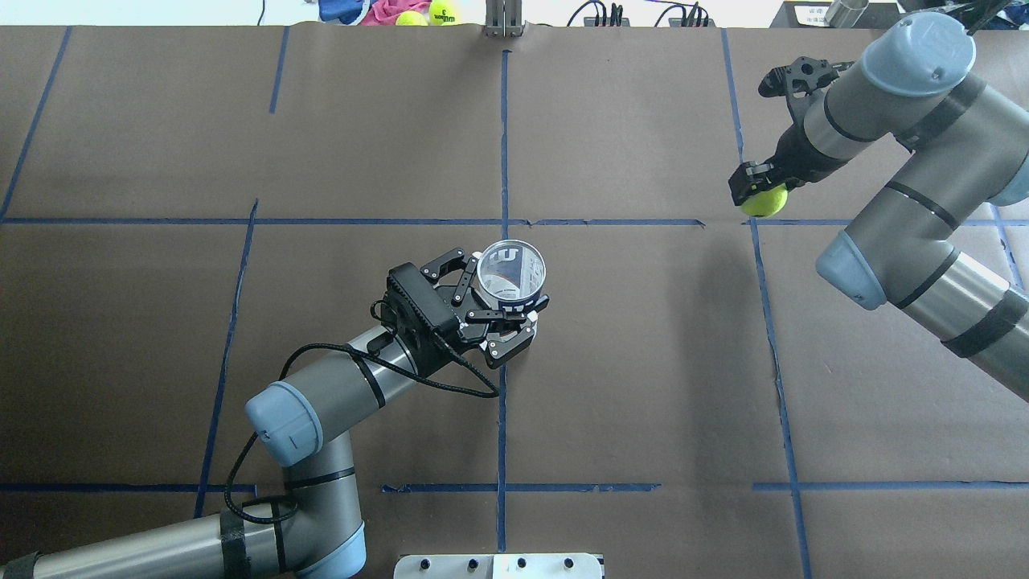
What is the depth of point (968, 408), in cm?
80.1
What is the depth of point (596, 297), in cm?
85.5
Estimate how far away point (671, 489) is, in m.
0.758
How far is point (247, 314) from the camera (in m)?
0.838
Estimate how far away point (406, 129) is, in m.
0.959
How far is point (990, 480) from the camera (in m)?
0.767
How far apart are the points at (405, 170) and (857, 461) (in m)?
0.798
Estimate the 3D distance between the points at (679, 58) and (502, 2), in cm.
33.4
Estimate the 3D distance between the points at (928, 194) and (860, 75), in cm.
12.7
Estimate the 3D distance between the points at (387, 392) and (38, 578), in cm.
33.1
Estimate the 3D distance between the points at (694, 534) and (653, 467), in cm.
9.5
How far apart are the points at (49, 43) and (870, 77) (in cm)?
130.6
